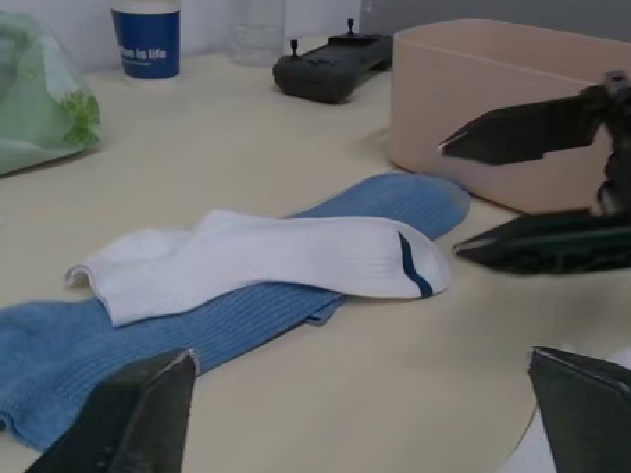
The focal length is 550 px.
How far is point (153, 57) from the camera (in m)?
0.577
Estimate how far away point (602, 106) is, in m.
0.258
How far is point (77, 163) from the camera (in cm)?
42.8
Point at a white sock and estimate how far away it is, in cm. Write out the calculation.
Location: (154, 271)
Edges: (67, 277), (432, 244)
Span in pixels = √((432 - 67)² + (277 - 244)²) = 366 px
True span ≈ 21.0 cm
Distance = focal length × true span / span in pixels = 550 × 21.0 / 366 = 31.6 cm
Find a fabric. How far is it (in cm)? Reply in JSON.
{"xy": [38, 358], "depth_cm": 23.9}
